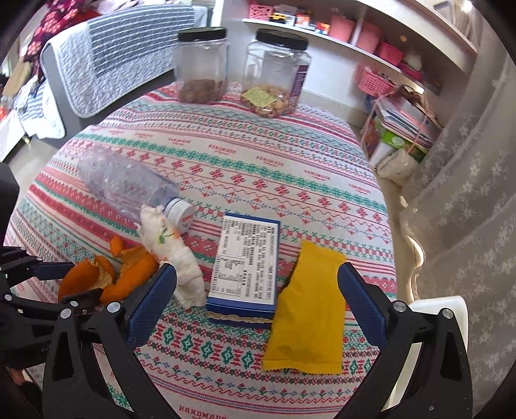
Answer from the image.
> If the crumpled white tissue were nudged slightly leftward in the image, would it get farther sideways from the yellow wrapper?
Yes
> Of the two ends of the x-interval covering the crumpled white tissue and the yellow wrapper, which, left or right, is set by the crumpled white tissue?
Left
